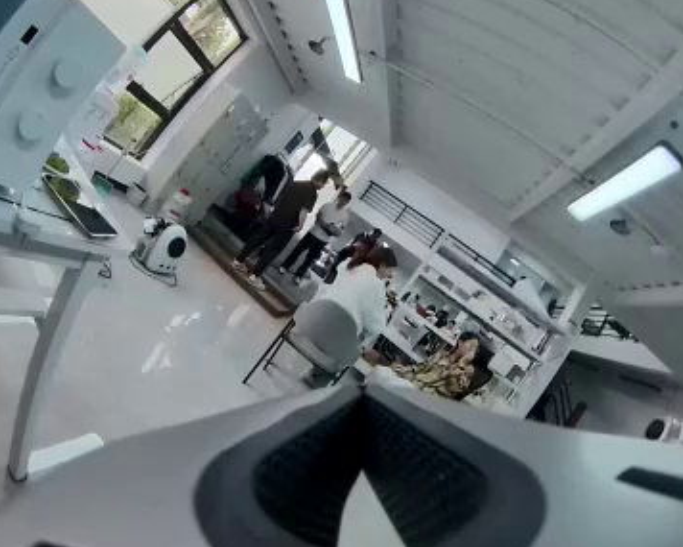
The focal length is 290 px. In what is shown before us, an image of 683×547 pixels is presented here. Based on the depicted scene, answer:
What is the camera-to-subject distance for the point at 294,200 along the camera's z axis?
3.06m

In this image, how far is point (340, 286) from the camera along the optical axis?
157.5cm

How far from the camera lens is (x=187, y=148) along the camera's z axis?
264.4cm

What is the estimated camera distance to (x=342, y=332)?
143.3 cm
